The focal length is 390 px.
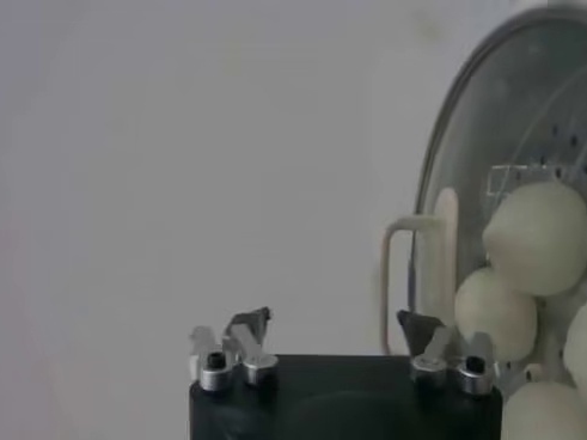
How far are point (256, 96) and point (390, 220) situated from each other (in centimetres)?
27.9

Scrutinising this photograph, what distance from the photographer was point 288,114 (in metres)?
0.605

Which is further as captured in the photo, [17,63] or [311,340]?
[17,63]

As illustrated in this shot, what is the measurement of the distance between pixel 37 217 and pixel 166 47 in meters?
0.329

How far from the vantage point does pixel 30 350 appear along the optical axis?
621mm

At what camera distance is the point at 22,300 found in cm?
62.7

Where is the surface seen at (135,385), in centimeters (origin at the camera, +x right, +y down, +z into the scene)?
(-23.4, 24.6, 59.8)

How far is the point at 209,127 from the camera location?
2.004 feet

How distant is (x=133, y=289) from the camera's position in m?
0.610

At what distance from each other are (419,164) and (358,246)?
0.509 feet

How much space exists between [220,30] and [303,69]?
0.471ft

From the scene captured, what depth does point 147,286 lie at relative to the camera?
0.609 meters

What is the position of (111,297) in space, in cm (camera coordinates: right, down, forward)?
(-27.5, 11.7, 61.4)

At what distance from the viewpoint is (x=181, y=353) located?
59.6 centimetres

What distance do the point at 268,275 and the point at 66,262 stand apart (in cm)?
31.3

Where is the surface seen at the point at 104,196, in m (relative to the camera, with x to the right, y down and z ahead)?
(-0.289, -0.036, 0.622)

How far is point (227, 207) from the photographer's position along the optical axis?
606mm

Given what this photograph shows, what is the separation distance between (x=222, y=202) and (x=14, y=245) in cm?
32.9

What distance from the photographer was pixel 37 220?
629mm
